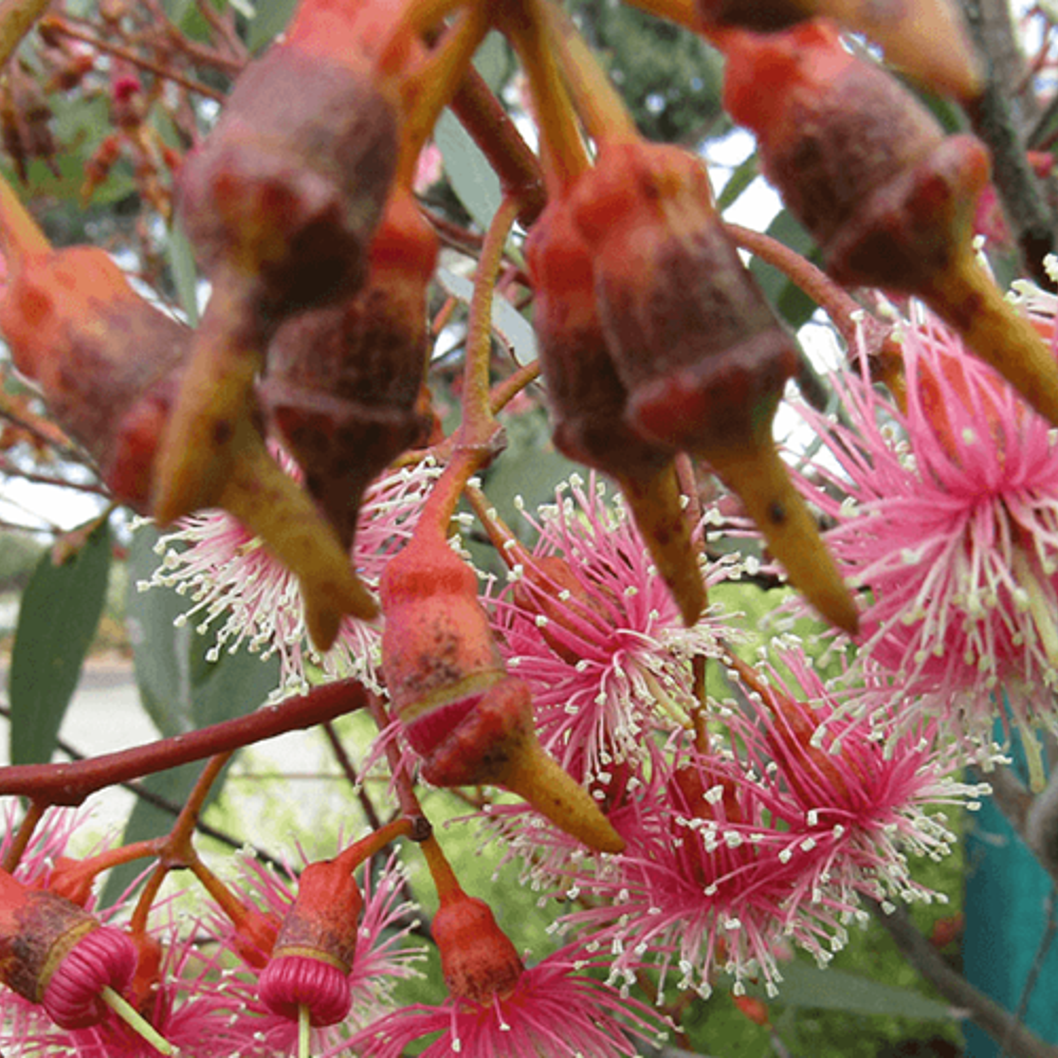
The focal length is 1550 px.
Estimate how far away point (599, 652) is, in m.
0.147
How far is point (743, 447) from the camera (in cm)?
8.9
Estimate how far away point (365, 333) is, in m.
0.090
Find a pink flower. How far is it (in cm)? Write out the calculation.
Pixel: (599, 633)
Edge pixels: (574, 477), (621, 760)
Size in the image = √((621 − 574)² + (760 − 477)²) = 287 px
Real size ≈ 2.7 cm
Depth = focal length × real size / size in the image = 1550 × 2.7 / 287 = 14.6 cm
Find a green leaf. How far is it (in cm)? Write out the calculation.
Pixel: (53, 644)
Edge pixels: (20, 762), (102, 521)
Size in the image = √((102 − 20)² + (762 − 521)²) = 255 px
Real size ≈ 4.0 cm
Depth = focal length × real size / size in the image = 1550 × 4.0 / 255 = 24.3 cm
